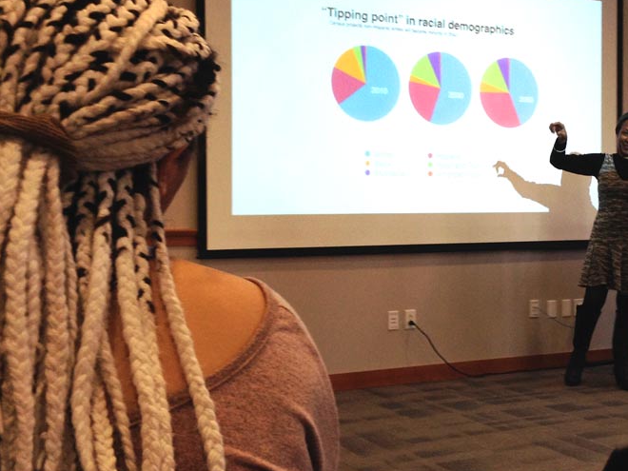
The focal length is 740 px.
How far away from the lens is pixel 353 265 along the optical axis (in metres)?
4.18

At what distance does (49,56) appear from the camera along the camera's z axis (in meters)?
0.67

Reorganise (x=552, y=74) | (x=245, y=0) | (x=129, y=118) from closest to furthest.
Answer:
(x=129, y=118) < (x=245, y=0) < (x=552, y=74)

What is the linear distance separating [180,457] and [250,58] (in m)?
3.43

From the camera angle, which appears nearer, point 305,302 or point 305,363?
point 305,363

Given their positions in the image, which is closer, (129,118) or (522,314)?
(129,118)

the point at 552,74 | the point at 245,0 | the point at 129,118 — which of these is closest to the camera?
the point at 129,118

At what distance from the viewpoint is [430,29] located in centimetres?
428

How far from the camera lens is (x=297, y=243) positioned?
158 inches

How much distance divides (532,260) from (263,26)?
7.18ft

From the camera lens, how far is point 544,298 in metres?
4.68

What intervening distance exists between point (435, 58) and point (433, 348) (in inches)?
67.0

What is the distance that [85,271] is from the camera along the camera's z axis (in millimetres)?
678

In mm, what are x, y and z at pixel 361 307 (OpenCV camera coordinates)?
(267, 409, 4212)

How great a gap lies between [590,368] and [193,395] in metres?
4.47

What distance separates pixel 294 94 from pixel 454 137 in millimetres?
1004

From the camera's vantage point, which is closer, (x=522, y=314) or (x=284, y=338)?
(x=284, y=338)

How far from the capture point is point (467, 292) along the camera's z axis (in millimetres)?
4476

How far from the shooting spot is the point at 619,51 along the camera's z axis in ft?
15.6

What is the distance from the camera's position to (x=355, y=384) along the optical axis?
4.19 metres

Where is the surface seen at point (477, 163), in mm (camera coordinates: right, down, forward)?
(970, -430, 4385)

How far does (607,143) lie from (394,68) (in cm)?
159

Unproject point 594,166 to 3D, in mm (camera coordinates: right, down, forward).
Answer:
(1589, -389, 4151)
